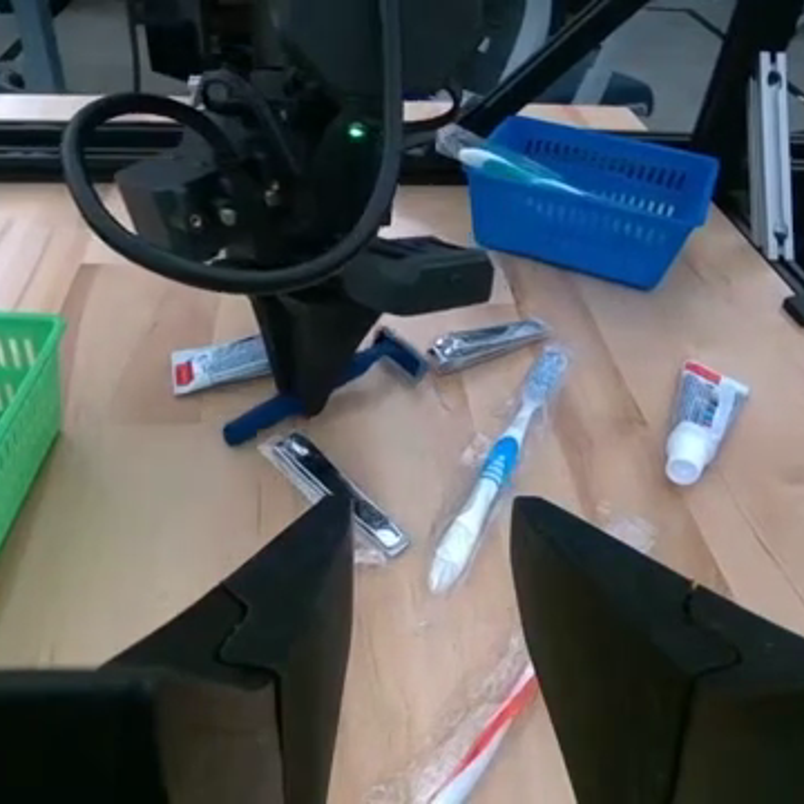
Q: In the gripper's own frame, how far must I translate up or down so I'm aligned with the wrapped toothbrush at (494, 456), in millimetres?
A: 83 millimetres down
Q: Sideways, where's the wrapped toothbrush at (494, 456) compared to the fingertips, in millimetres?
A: 48 millimetres to the right
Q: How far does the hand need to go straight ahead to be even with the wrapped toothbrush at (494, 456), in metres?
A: 0.218 metres
